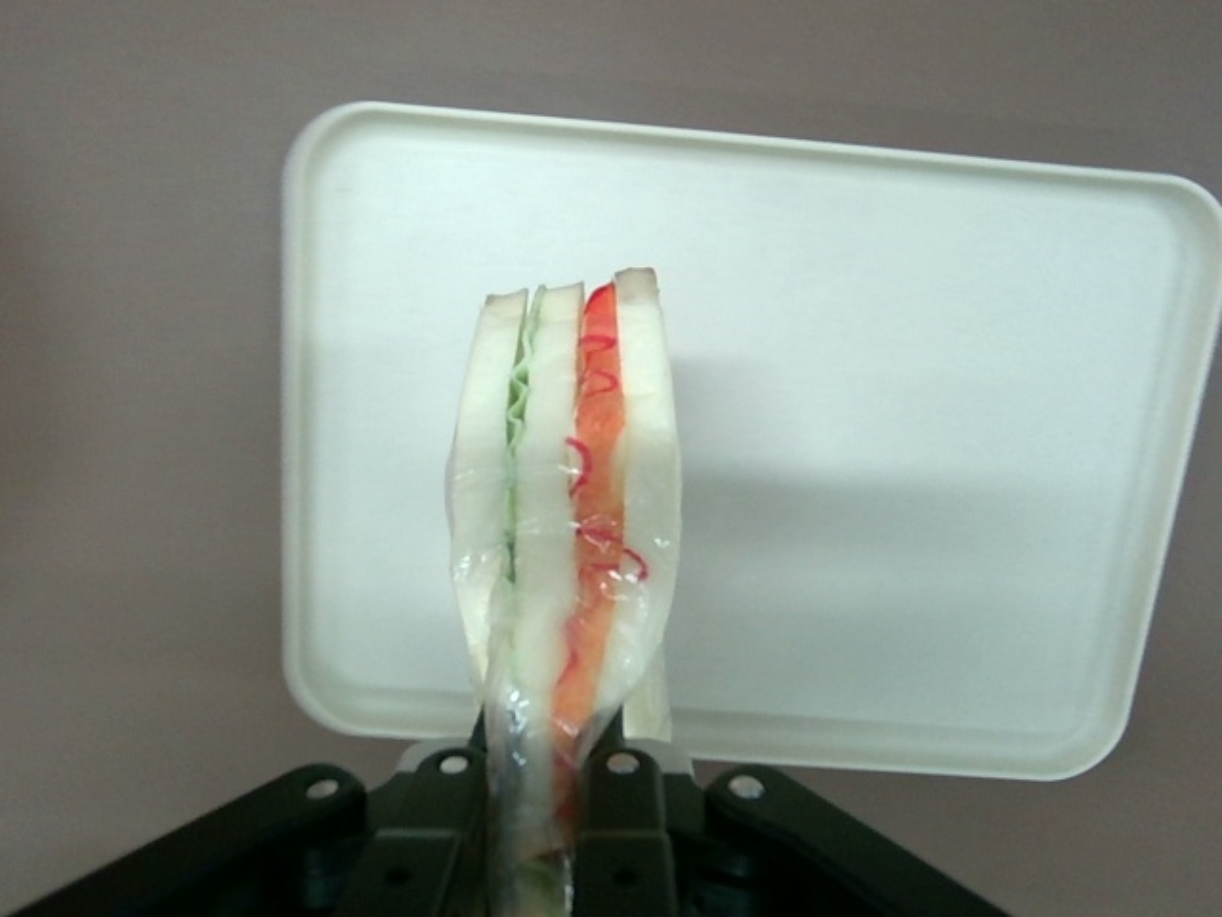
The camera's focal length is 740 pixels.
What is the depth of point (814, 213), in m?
0.301
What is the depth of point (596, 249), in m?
0.304
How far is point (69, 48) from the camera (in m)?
0.291
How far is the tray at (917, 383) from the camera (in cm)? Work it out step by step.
True size ≈ 27.2 cm
Edge pixels: (718, 758), (760, 139)
Size in pixels = √((760 - 718)² + (758 - 139)²) = 620 px
Depth = focal length × true size / size in pixels = 740 × 27.2 / 620 = 32.5 cm
